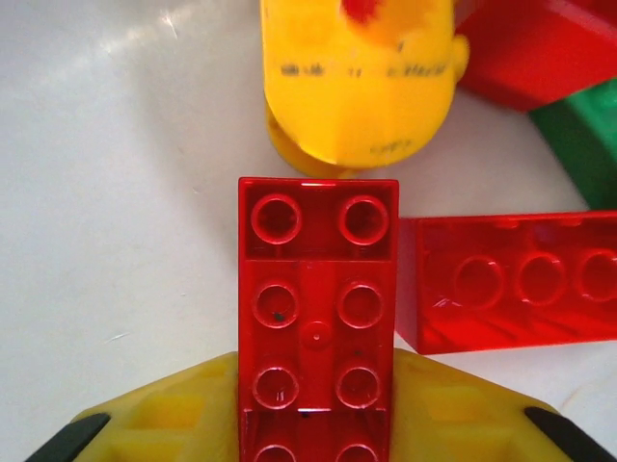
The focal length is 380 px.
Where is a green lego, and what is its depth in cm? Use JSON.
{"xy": [576, 124], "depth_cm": 9.7}
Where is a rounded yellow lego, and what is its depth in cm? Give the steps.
Pixel: (359, 86)
Edges: (264, 89), (453, 89)
Apparent size = 453 - 264 = 189 px
Physical size ≈ 3.8 cm
Distance = focal length * physical size / apparent size = 380 * 3.8 / 189 = 7.6 cm
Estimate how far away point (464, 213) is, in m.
0.110
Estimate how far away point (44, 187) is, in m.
0.098
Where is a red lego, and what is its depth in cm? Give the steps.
Pixel: (508, 281)
Edges: (504, 216), (509, 347)
Apparent size = sqrt((509 - 504)^2 + (347 - 216)^2) = 131 px
Physical size ≈ 3.1 cm
Distance = focal length * physical size / apparent size = 380 * 3.1 / 131 = 9.0 cm
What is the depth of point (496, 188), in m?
0.110
